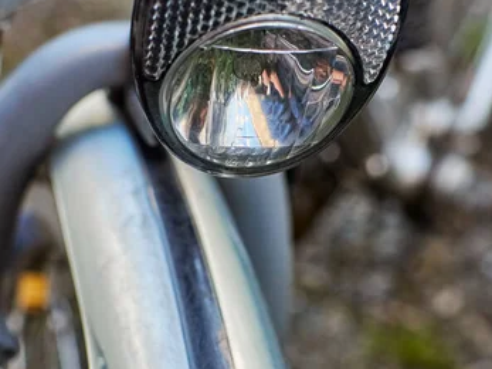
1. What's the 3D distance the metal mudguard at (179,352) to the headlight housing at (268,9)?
0.117 meters
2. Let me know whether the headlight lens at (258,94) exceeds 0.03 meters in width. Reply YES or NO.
YES
